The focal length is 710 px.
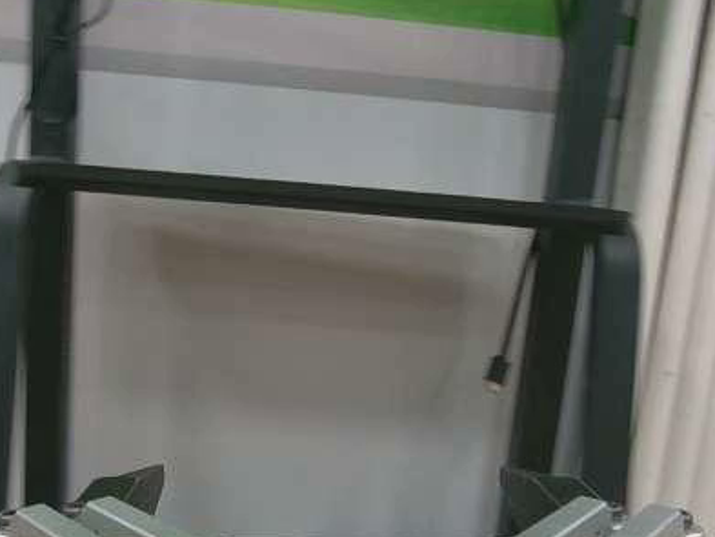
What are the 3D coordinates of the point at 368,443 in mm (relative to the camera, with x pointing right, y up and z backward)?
(13, -222, -890)

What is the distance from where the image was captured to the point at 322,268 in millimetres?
852

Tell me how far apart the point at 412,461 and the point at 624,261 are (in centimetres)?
40.6

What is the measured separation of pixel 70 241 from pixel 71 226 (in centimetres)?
1.5

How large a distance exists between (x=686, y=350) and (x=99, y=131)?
0.683 m

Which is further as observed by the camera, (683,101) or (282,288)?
(282,288)

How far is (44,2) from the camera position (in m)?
0.643

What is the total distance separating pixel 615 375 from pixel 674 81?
32.9 centimetres

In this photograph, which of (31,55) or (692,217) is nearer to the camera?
(31,55)

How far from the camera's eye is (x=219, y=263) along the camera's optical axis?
0.832 metres

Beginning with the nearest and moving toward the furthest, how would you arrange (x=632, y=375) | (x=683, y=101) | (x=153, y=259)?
(x=632, y=375) → (x=683, y=101) → (x=153, y=259)

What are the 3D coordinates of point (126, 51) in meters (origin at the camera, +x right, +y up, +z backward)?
(-0.257, 0.240, -0.788)

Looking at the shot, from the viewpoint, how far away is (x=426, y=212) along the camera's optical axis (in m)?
0.555

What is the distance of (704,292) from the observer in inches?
30.26

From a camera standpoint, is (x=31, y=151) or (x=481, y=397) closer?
(x=31, y=151)

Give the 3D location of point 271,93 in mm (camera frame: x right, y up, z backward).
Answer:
(-98, 197, -819)

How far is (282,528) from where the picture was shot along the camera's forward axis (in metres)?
0.882

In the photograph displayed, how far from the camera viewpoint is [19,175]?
0.518m

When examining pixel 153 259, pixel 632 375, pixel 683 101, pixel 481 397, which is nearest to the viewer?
pixel 632 375

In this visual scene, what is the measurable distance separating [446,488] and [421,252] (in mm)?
310

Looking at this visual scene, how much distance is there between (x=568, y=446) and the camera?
785 millimetres

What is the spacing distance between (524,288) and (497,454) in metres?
0.256

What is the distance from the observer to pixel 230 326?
2.768ft
